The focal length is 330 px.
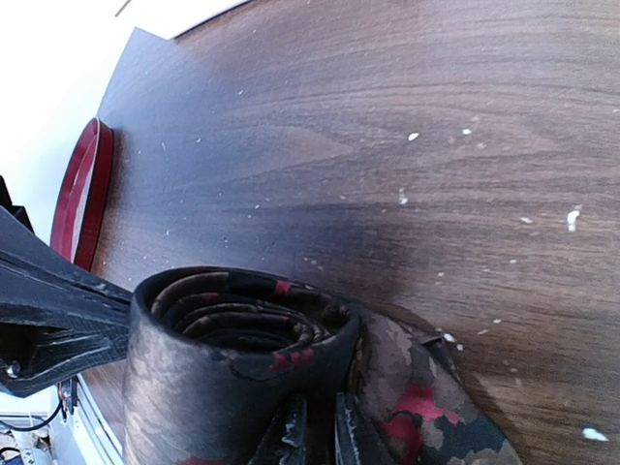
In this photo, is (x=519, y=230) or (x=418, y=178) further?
(x=418, y=178)

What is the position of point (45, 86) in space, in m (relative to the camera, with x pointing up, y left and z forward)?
(0.294, 0.551, 0.471)

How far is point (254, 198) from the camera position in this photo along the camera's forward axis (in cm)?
17.0

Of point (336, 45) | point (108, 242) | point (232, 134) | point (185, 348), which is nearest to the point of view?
point (185, 348)

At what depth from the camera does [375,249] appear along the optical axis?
4.82 inches

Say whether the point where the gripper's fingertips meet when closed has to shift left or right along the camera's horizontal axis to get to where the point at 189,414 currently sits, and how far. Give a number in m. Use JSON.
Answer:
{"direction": "left", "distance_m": 0.030}

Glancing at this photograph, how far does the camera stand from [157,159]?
0.861 feet

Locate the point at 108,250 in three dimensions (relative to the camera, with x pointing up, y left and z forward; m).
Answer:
(-0.021, 0.219, 0.304)

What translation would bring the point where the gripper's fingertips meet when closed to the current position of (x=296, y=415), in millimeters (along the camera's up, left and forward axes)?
(7, 6, -17)

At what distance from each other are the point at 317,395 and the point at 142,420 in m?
0.048

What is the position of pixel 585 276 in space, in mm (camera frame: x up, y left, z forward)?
(-14, -82, 75)

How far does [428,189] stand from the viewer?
11.4cm

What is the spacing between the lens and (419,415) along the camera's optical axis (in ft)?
0.279

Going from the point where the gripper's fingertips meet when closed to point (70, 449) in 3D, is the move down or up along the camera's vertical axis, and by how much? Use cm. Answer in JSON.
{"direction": "down", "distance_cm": 30.3}

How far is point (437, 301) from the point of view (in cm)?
10.4

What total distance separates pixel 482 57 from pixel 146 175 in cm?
27.5

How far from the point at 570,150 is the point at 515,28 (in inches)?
2.28

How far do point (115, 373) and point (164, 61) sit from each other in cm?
34.2

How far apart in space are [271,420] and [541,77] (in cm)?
14.2

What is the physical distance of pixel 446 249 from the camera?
106mm

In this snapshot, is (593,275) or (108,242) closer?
(593,275)

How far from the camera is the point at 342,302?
0.382ft

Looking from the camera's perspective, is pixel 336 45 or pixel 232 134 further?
pixel 232 134

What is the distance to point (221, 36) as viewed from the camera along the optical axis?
0.245 metres

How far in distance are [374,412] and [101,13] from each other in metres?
0.866

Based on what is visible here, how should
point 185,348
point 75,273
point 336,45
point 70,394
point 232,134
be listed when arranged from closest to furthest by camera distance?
point 185,348, point 75,273, point 336,45, point 232,134, point 70,394

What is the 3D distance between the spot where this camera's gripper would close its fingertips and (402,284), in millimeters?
51
